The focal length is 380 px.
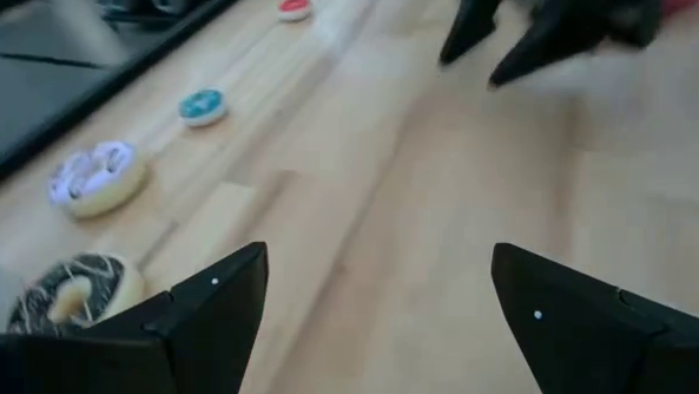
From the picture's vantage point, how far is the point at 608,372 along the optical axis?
6.6cm

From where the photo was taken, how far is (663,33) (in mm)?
362

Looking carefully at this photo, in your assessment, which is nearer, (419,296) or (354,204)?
(419,296)

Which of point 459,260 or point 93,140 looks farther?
point 93,140

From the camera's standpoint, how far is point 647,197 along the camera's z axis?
245mm

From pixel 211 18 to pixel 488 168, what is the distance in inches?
20.62

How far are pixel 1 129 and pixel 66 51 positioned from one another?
41.34 inches

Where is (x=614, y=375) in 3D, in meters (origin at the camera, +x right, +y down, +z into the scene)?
(0.045, 0.031, 0.065)

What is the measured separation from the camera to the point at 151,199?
332 millimetres

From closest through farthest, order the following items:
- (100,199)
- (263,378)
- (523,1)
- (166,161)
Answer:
(263,378) < (523,1) < (100,199) < (166,161)

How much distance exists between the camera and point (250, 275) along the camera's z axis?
90mm

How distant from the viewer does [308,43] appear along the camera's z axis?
482 millimetres

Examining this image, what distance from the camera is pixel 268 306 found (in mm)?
242

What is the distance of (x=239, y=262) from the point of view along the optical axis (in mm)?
90

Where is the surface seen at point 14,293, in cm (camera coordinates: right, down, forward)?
(-25.3, 7.3, 28.5)

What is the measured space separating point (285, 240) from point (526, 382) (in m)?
0.171

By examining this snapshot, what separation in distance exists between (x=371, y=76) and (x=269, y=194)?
179 mm

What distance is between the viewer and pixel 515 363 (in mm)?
194

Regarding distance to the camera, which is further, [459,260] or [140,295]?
[140,295]

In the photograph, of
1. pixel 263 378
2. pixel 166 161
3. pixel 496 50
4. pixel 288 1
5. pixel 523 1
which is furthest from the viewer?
pixel 288 1

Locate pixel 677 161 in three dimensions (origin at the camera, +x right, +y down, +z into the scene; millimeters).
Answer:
(225, -25, 261)

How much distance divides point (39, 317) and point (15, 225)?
0.163m

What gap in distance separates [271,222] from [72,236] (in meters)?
0.177
